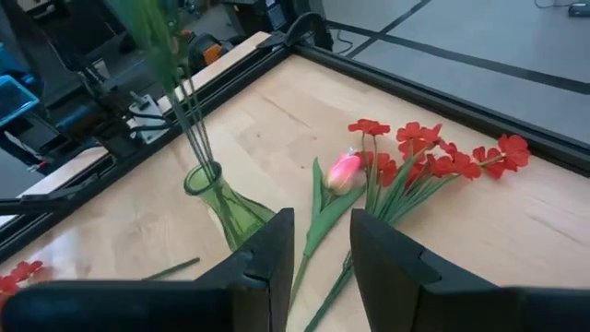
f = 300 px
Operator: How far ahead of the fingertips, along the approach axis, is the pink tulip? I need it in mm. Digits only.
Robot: 209
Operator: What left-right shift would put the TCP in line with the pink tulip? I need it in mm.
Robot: 41 to the right
